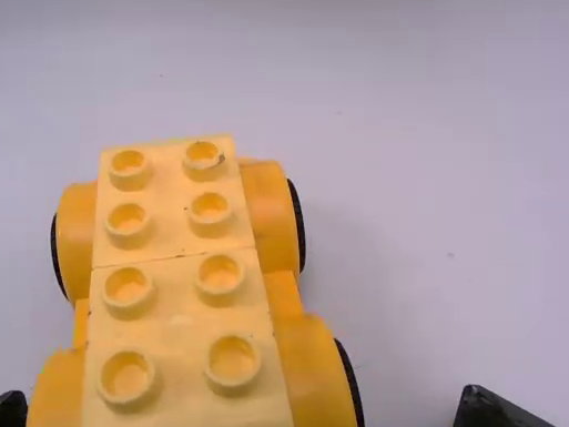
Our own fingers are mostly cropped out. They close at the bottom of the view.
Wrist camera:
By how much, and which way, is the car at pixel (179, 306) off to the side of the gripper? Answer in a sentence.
The horizontal offset in the image from the tool tip to the car at pixel (179, 306) is 1.1 centimeters to the left.
